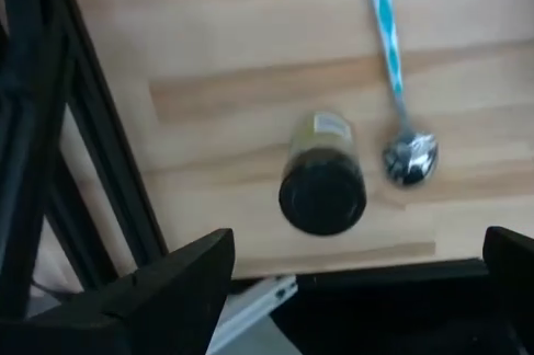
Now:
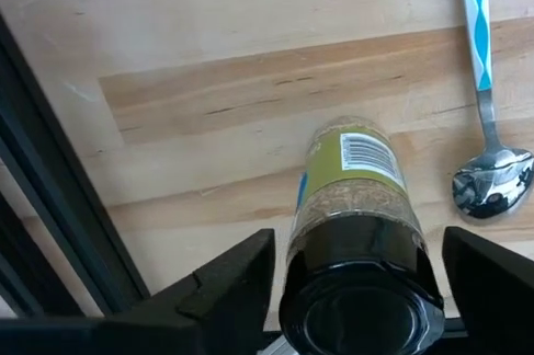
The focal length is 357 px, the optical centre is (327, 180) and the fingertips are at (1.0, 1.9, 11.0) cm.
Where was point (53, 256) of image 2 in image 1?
[97, 214]
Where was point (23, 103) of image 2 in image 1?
[99, 97]
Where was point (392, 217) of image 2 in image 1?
[343, 152]
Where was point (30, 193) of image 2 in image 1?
[95, 160]
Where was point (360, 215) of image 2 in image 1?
[325, 148]
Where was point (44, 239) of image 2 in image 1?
[92, 198]
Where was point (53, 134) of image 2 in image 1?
[113, 118]
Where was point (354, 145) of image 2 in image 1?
[322, 119]
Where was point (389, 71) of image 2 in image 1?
[339, 81]
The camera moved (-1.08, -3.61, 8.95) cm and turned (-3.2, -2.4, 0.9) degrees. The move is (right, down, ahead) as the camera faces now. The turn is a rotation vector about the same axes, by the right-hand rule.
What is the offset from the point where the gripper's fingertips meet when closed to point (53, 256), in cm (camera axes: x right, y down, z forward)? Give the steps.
Same point in image 1: (97, 214)
Lens distortion: small
With the camera's turn undone = (97, 214) rotated by (3.2, 2.4, -0.9) degrees = (119, 197)
Disparity in x = 119 - 53 = 66 px
Pixels from centre = 119 - 327 = -208 px
Depth = (focal length × move right - pixels from centre × move ahead) / disparity = (357 × (-1.08) - (-208) × 8.95) / 66 = (-385.56 - (-1861.6)) / 66 = 1476.04 / 66 = 22.4 cm
Right of the camera ≈ -17.5 cm
Down from the camera ≈ 4.9 cm
From the fingertips = (right, down, depth) - fingertips = (-17.5, 4.9, 22.4) - (1.0, 1.9, 11.0) = (-18.5, 3.0, 11.4) cm
Between the fingers? no
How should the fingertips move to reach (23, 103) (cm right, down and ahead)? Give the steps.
Same point in image 1: (99, 97)
Lens distortion: small
With the camera's turn undone = (99, 97) rotated by (3.2, 2.4, -0.9) degrees = (115, 82)
Disparity in x = 115 - 23 = 92 px
Pixels from centre = 115 - 327 = -212 px
Depth = (focal length × move right - pixels from centre × move ahead) / disparity = (357 × (-1.08) - (-212) × 8.95) / 92 = (-385.56 - (-1897.4)) / 92 = 1511.84 / 92 = 16.4 cm
Right of the camera ≈ -14.2 cm
Down from the camera ≈ -3.6 cm
From the fingertips = (right, down, depth) - fingertips = (-14.2, -3.6, 16.4) - (1.0, 1.9, 11.0) = (-15.2, -5.5, 5.4) cm
Between the fingers? no
